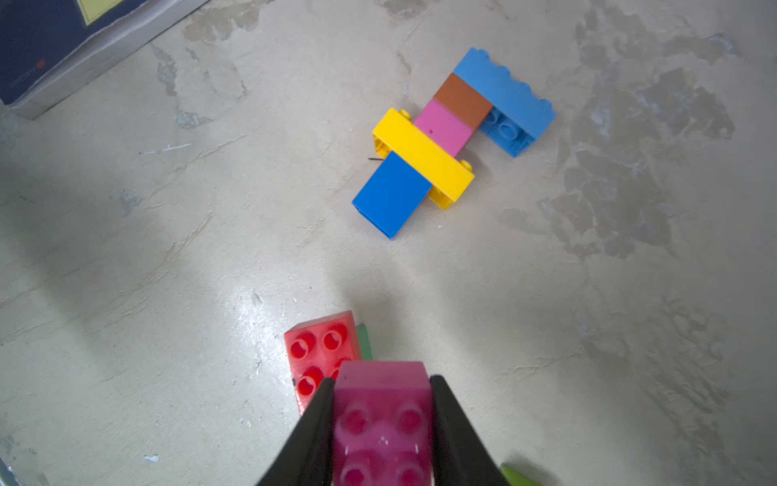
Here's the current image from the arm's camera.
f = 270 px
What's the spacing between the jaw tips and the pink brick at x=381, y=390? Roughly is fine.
2 centimeters.
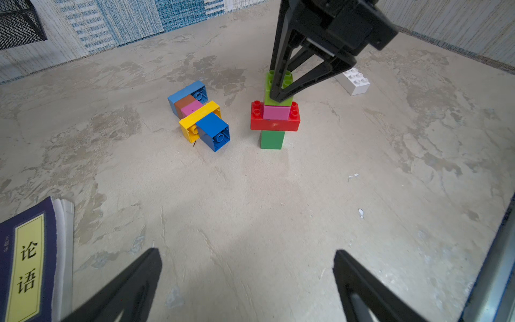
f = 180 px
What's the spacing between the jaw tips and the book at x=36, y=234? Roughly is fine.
24 centimeters.
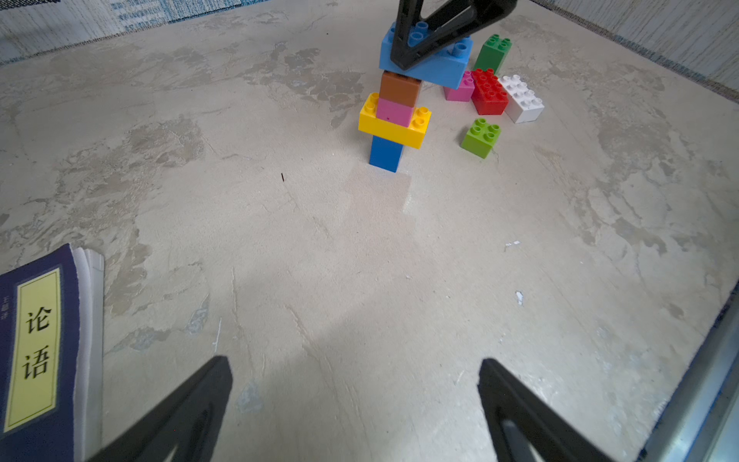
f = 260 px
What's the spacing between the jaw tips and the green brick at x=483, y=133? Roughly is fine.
28 centimeters.
